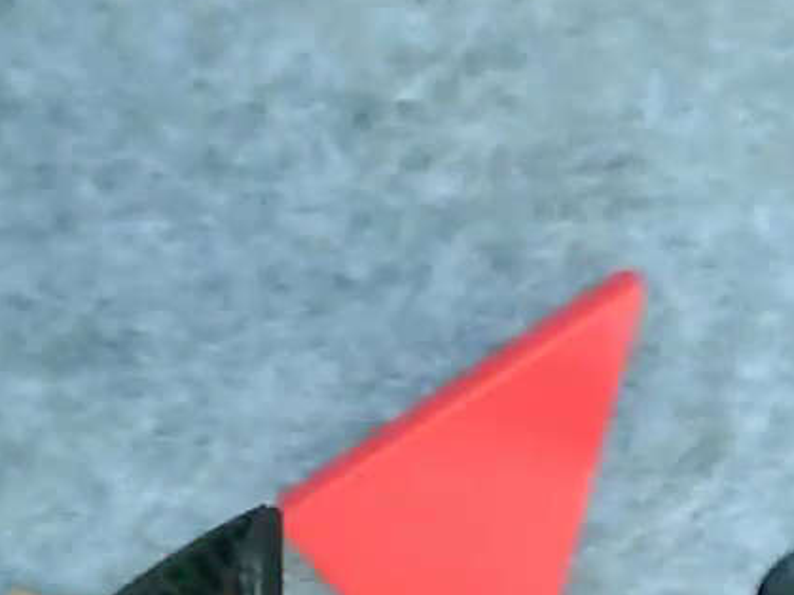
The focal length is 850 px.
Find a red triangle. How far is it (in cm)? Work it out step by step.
Pixel: (442, 523)
Edges: (340, 458), (579, 526)
Span in pixels = sqrt((579 - 340)**2 + (526 - 458)**2) = 248 px
Physical span ~ 4.0 cm
Depth = focal length * physical span / span in pixels = 850 * 4.0 / 248 = 13.7 cm
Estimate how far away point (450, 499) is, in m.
0.135
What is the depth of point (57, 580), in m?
0.153
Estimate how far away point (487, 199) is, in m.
0.126
